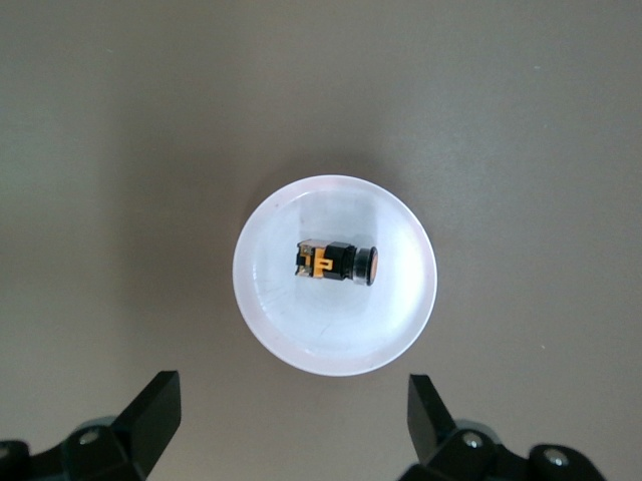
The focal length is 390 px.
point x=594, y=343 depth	340 mm.
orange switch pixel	x=336, y=265
